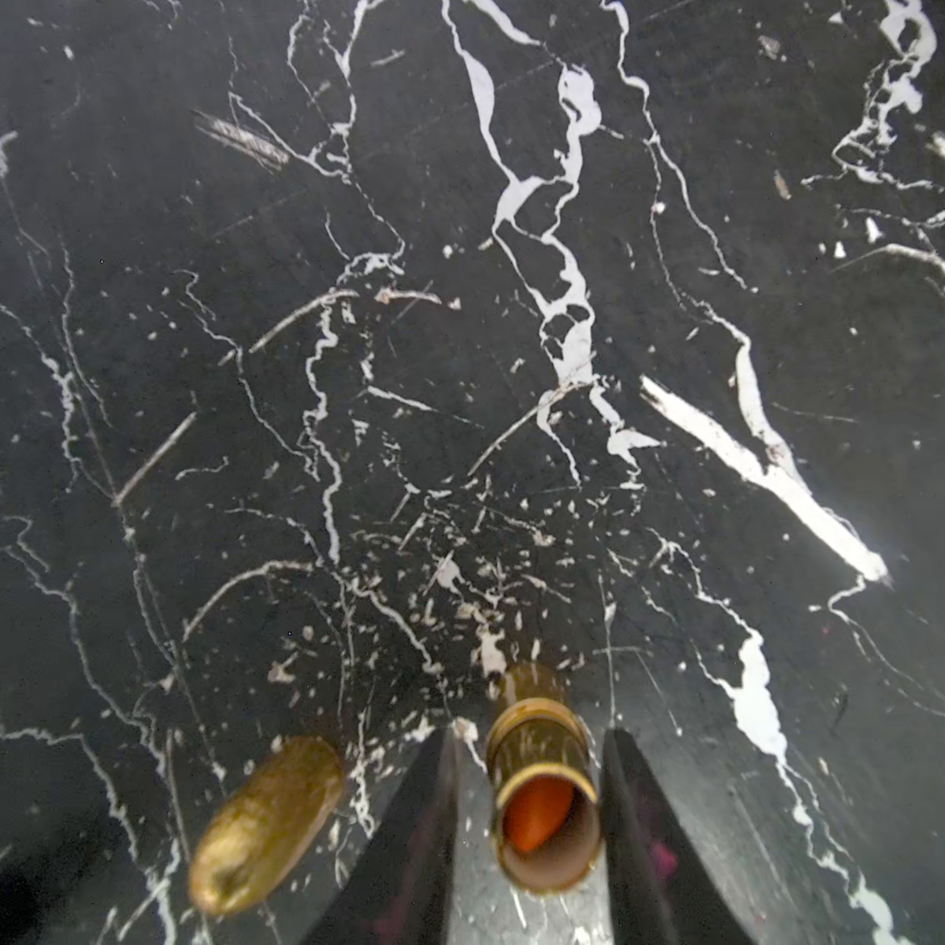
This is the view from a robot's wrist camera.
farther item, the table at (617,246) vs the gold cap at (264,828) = the table
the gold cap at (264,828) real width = 0.018m
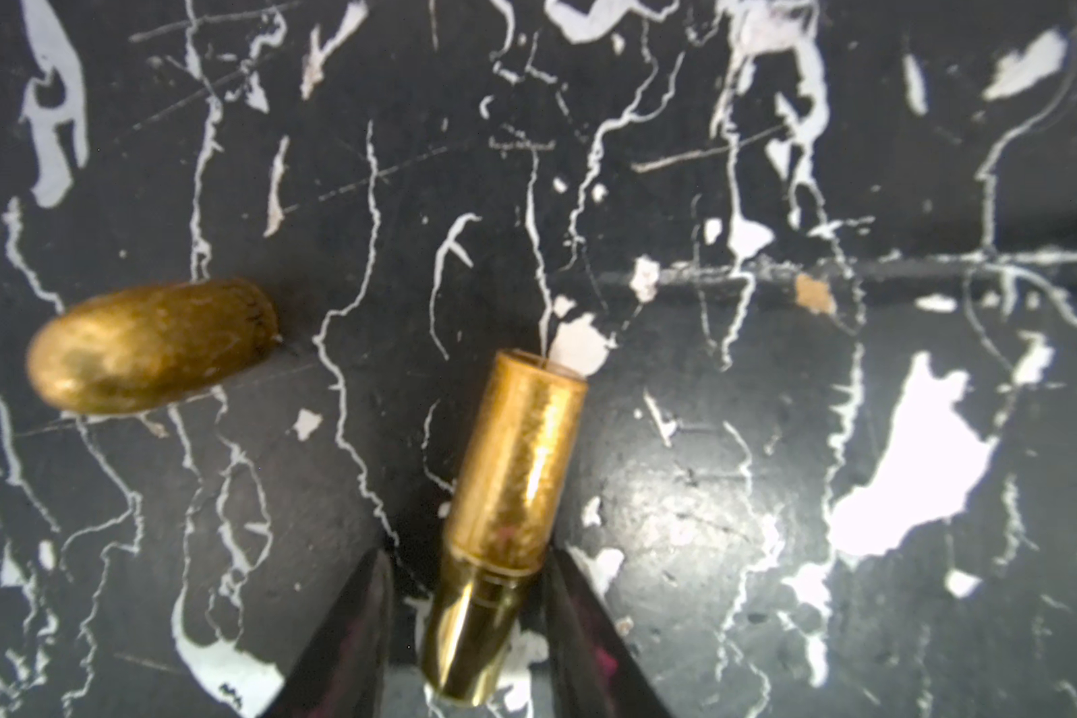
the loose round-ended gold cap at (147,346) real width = 0.017m
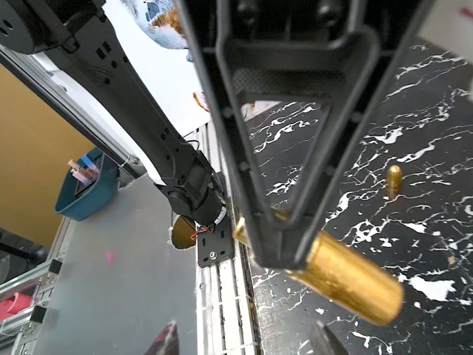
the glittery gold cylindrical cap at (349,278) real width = 0.017m
